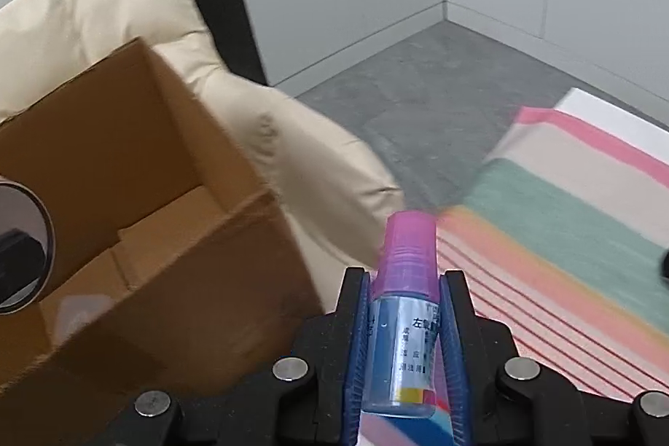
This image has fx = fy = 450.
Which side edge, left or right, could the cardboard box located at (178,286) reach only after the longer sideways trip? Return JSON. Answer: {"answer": "right"}
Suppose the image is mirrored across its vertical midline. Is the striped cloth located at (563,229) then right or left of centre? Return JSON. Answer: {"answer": "left"}
